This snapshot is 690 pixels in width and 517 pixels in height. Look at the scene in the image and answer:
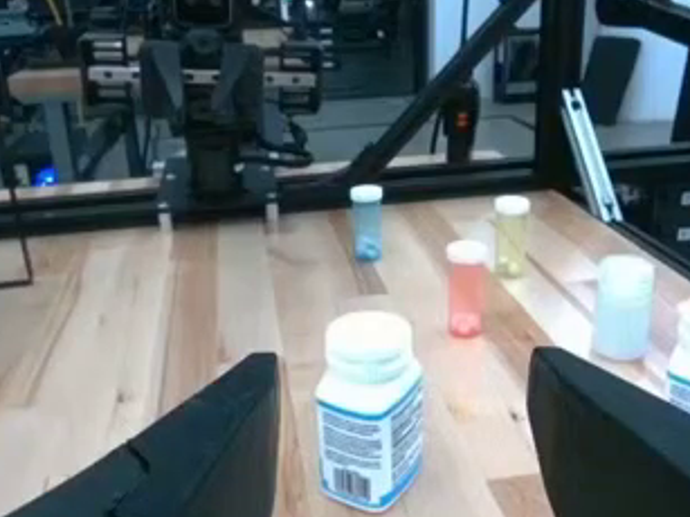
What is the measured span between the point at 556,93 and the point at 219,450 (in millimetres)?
752

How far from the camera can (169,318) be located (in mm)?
537

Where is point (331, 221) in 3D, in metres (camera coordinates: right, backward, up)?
(-0.014, -0.726, 0.037)

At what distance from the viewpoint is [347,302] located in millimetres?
551

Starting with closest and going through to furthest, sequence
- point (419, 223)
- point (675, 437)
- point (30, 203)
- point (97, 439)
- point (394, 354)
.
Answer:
1. point (675, 437)
2. point (394, 354)
3. point (97, 439)
4. point (419, 223)
5. point (30, 203)

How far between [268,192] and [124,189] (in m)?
0.17

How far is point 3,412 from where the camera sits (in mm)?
429

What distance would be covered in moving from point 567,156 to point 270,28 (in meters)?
0.36

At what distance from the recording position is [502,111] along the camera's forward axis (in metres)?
1.02

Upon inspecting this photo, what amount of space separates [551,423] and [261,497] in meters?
0.04

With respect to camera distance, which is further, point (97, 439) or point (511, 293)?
point (511, 293)

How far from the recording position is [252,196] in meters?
0.74

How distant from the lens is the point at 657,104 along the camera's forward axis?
146.17 inches

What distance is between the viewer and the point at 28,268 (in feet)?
2.02

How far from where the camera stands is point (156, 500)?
0.06 metres

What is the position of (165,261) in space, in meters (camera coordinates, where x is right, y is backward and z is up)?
(-0.160, -0.645, -0.003)

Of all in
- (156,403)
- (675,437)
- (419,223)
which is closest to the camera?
(675,437)

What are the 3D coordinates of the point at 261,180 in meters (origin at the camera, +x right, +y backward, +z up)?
(-0.087, -0.760, 0.081)

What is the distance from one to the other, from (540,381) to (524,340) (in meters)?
0.40

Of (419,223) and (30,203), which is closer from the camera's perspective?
(419,223)

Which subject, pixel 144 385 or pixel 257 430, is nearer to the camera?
pixel 257 430

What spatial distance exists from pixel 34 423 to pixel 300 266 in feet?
0.86

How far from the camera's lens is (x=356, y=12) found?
2003 mm
